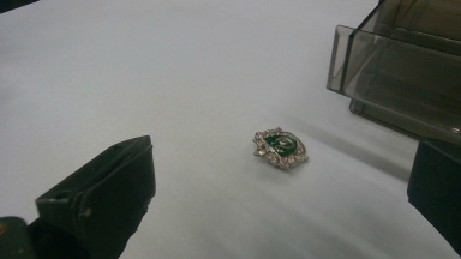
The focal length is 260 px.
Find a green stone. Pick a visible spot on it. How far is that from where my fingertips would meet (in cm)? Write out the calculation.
Where the fingertips would meet: pixel (274, 146), depth ≈ 11.2 cm
Green stone: pixel (281, 142), depth ≈ 17.8 cm
Ahead = object depth − fingertip depth = 17.8 − 11.2 = 6.6 cm
Right of the fingertips ≈ 1.0 cm
Down from the fingertips ≈ 0.1 cm
Total distance = √(ahead² + right² + down²) = √(6.6² + 1.0² + 0.1²) = 6.7 cm
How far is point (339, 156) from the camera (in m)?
0.176
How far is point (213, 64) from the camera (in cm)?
25.8
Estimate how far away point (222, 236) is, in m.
0.145
